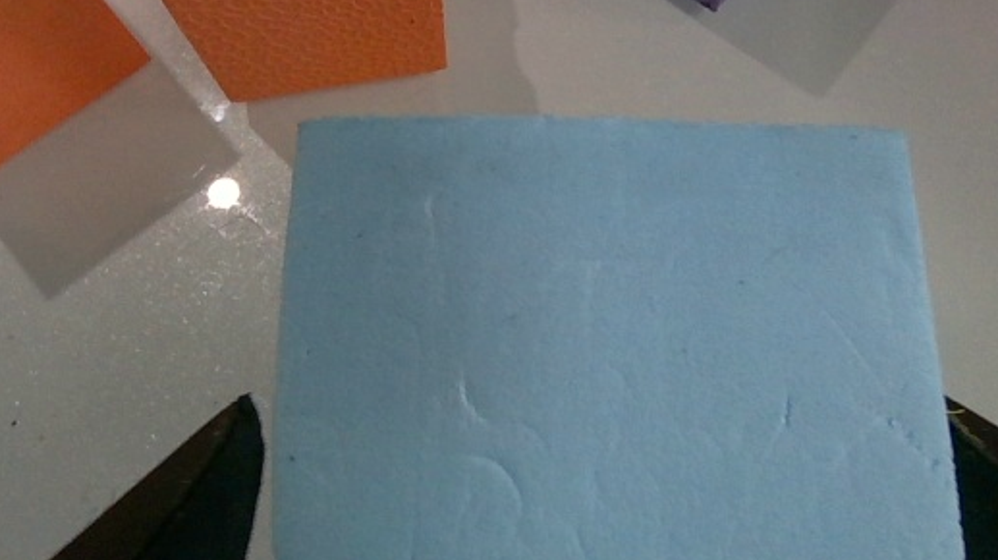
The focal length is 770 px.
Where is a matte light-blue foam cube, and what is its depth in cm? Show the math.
Position in the image: (603, 408)
Opposite edges: (278, 398), (941, 398)
Span in the image = 941 - 278 = 663 px
Real span ≈ 5.9 cm
Depth = focal length × real span / span in the image = 770 × 5.9 / 663 = 6.9 cm
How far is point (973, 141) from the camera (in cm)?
20.8
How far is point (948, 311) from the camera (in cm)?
19.3
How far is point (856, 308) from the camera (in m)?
0.071
